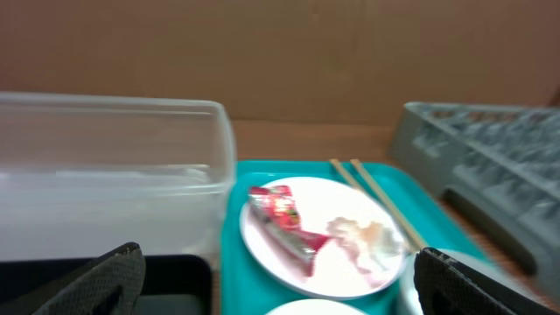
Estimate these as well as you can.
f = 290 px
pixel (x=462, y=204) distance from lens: 0.421 m
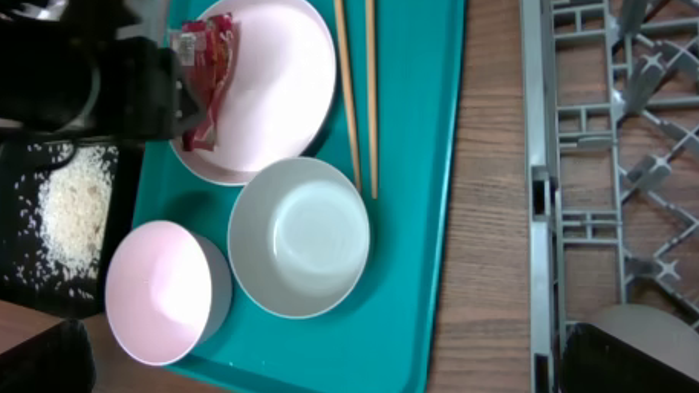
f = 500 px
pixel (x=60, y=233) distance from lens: 0.537 m
